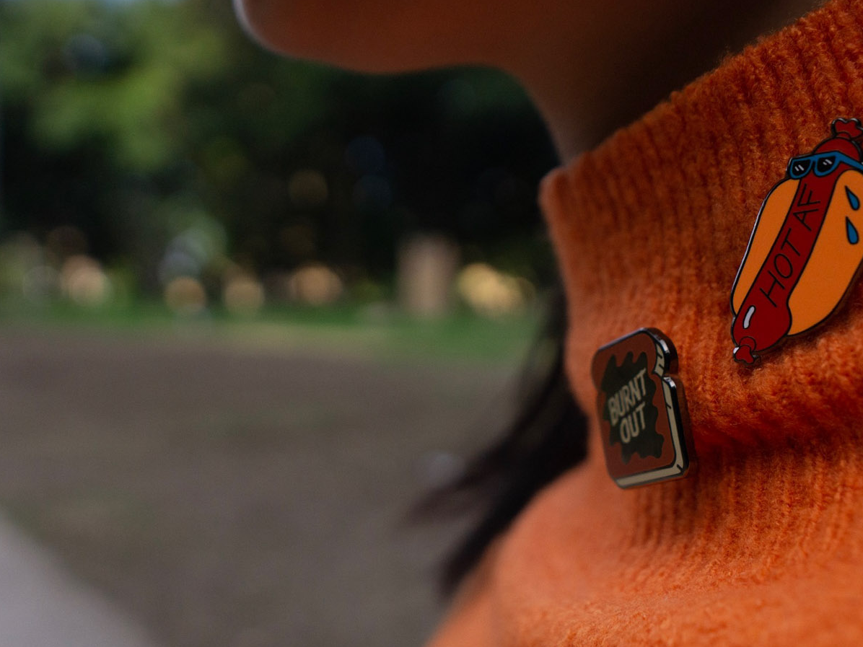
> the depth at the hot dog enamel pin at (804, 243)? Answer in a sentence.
The camera is separated from the hot dog enamel pin at (804, 243) by 15 centimetres.
